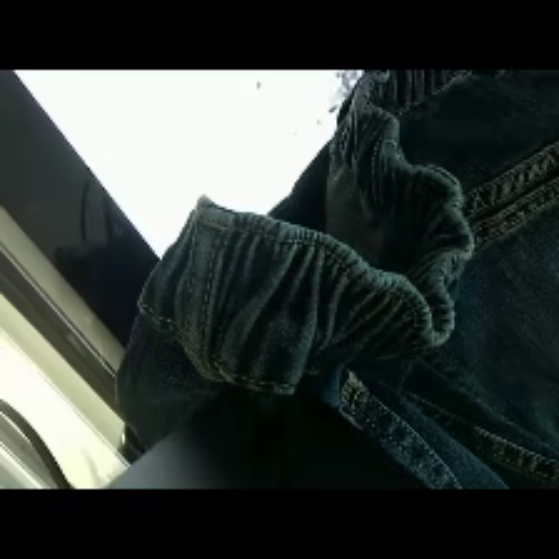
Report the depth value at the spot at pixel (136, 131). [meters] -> 0.270 meters
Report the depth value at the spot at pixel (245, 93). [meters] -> 0.276 meters
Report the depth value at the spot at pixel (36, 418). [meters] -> 0.288 meters
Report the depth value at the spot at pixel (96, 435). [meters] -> 0.296 meters
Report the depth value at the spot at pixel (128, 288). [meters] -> 0.283 meters
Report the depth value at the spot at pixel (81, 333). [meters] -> 0.284 meters
